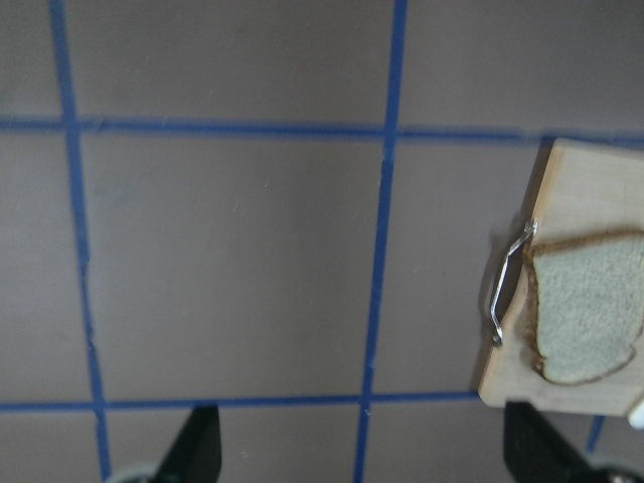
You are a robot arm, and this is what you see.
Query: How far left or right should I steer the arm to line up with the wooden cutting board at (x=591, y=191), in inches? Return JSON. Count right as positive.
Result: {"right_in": 8.3}
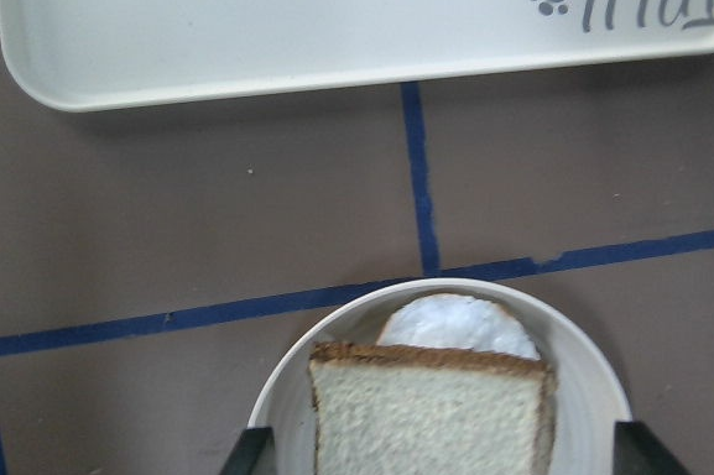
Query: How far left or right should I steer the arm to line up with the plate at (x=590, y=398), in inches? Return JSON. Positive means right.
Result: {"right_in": 3.5}
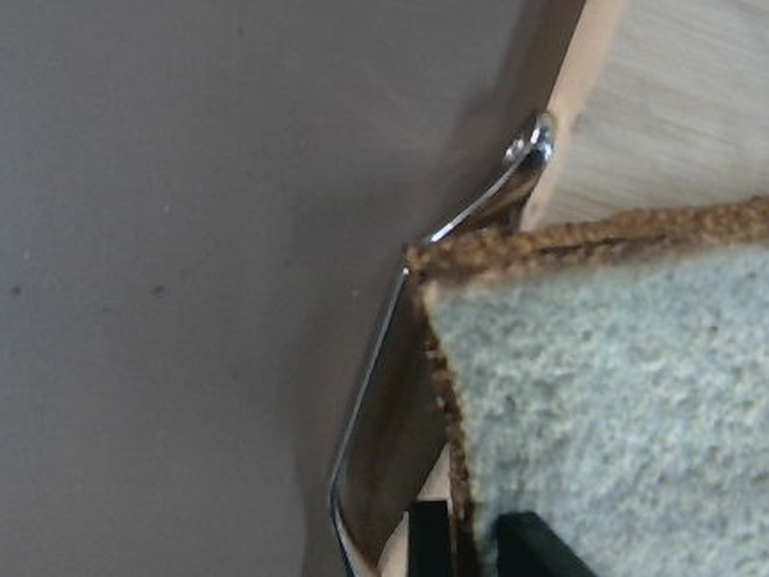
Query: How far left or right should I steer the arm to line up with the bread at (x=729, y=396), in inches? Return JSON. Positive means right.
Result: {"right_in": 1.7}
